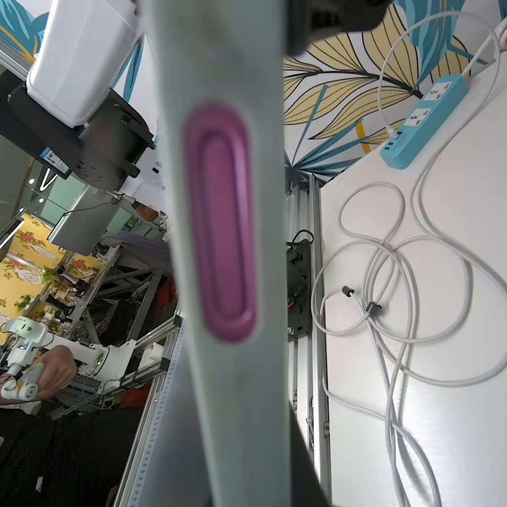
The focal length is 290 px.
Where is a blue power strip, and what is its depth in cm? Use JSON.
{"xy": [438, 102], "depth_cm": 46.8}
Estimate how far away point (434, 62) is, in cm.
53.9
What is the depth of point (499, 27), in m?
0.45
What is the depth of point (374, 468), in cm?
30.5
